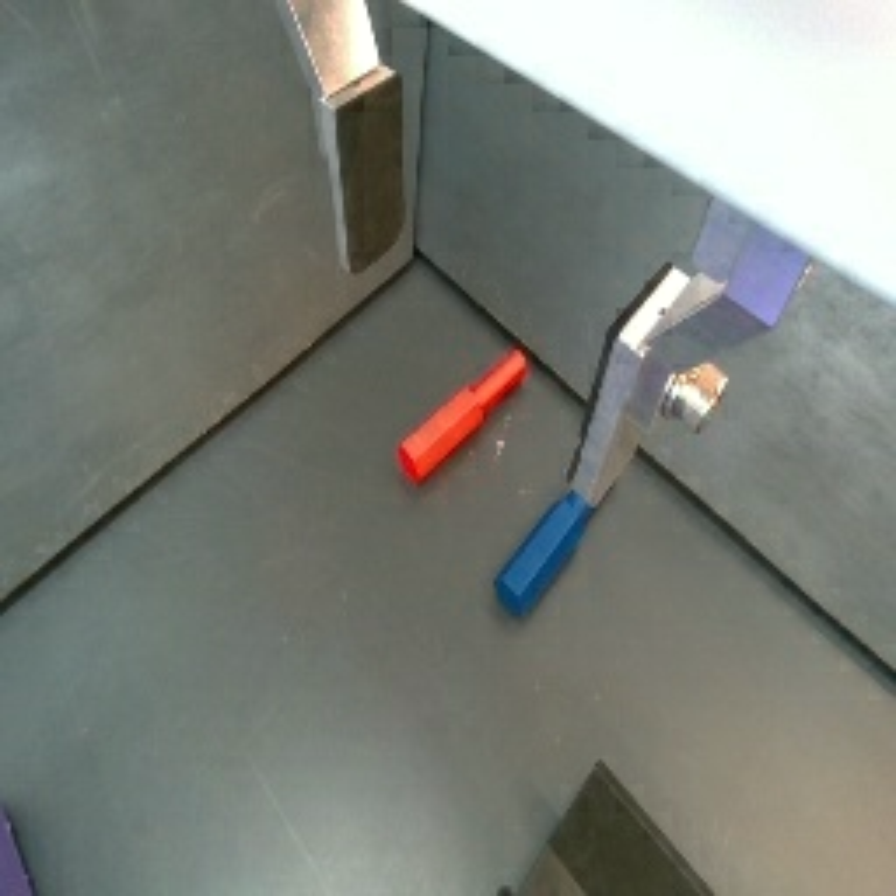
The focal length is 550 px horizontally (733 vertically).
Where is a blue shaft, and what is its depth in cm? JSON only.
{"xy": [558, 533], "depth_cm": 30.7}
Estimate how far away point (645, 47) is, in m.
0.069
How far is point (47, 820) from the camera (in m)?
0.261
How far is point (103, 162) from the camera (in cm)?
31.9
